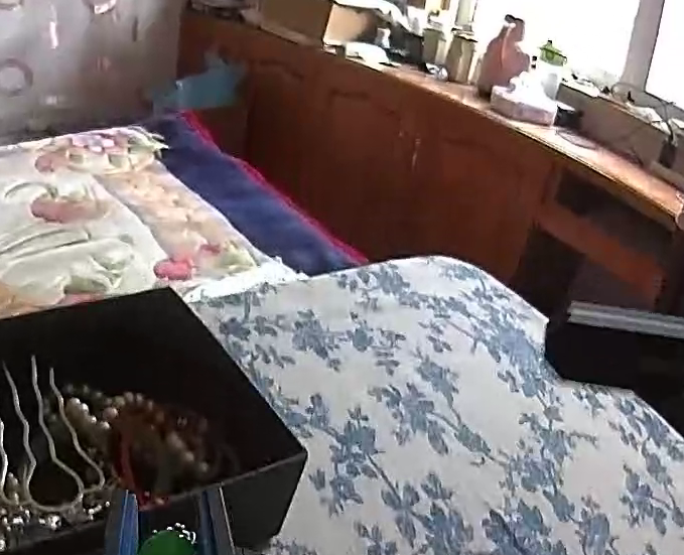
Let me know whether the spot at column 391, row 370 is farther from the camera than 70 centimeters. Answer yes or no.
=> No
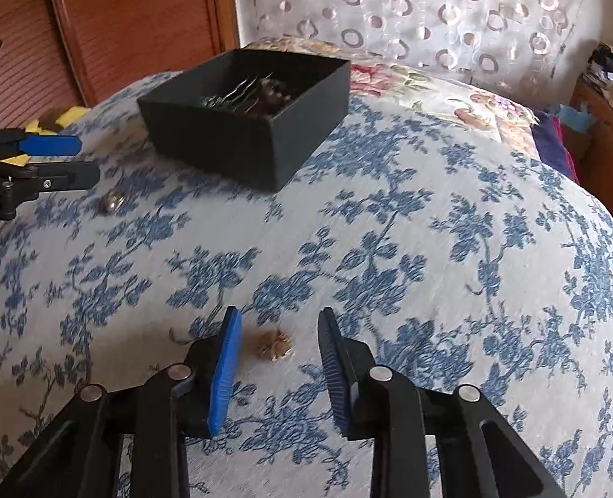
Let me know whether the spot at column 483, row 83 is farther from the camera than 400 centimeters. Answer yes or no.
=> No
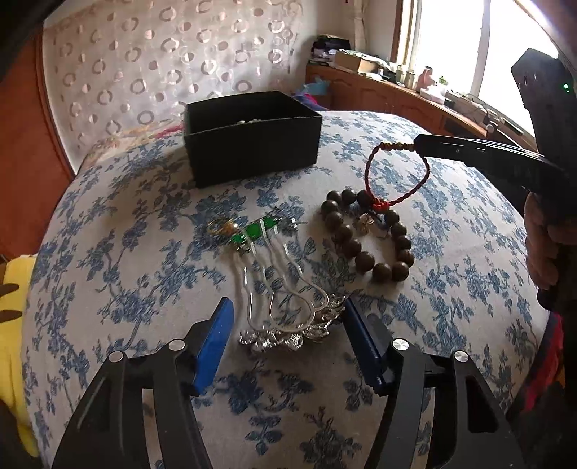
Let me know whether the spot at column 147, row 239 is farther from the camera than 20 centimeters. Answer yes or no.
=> No
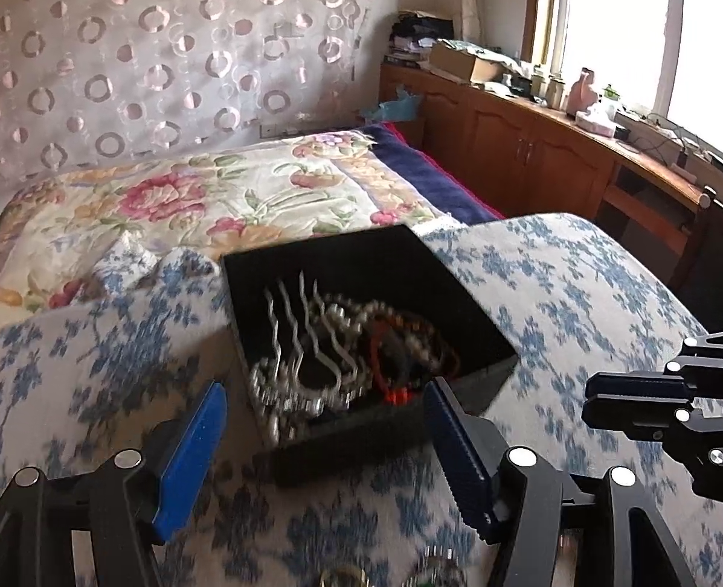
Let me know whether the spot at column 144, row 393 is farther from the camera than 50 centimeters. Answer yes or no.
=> No
